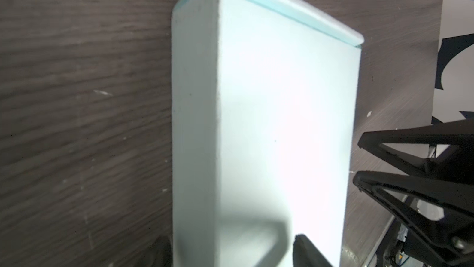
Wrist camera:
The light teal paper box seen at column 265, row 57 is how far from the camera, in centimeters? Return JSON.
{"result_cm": 7.8}
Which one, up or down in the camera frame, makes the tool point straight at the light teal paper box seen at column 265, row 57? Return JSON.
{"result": "up"}
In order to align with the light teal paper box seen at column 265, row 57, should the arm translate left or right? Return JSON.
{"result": "right"}
